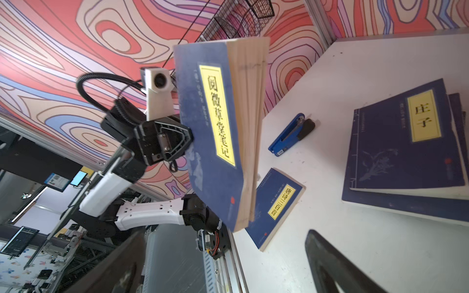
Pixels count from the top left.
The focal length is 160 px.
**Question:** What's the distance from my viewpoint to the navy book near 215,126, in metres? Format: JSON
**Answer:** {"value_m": 0.175}

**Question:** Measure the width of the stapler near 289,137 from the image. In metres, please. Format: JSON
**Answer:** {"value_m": 0.057}

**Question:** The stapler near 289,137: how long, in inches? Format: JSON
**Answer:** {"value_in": 5.7}

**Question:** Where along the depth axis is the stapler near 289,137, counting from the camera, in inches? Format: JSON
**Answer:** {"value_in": 20.6}

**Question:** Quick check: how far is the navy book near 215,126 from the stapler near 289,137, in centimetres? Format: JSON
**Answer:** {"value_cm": 40.8}

